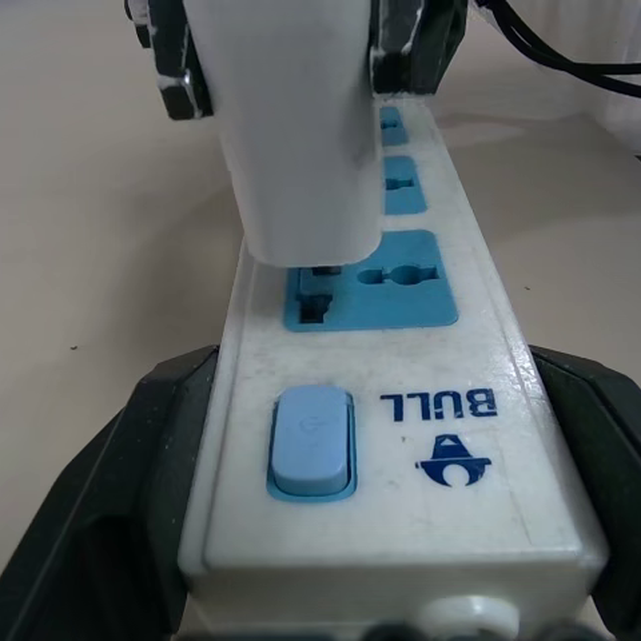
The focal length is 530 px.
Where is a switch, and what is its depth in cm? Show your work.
Position in the image: (310, 453)
Endpoints: (273, 440), (350, 441)
Size in the image = √((350 - 273)² + (441 - 440)²) = 77 px
Physical size ≈ 1.1 cm
Depth = focal length × physical size / size in the image = 530 × 1.1 / 77 = 7.6 cm
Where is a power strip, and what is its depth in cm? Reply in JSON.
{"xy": [444, 540], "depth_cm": 6.7}
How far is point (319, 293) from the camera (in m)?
0.102
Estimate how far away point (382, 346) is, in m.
0.093
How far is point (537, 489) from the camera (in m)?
0.071
